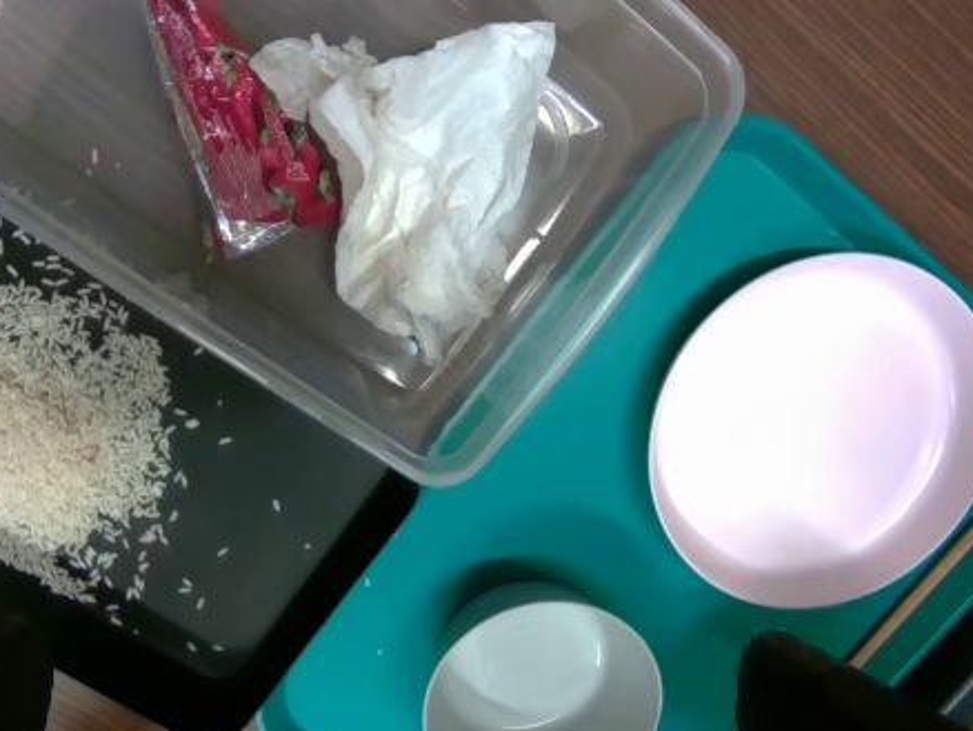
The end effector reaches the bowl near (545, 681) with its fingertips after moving 8.3 cm right, 24.7 cm down and 22.5 cm forward.
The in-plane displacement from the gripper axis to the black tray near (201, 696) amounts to 10.5 cm left and 23.9 cm down.
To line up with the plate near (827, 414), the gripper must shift right.
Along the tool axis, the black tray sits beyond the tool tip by 20.6 cm.
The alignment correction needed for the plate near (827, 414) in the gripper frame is 22.9 cm right and 10.2 cm down.
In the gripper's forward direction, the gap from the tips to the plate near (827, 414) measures 27.1 cm.
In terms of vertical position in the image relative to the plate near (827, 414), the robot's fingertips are further down.
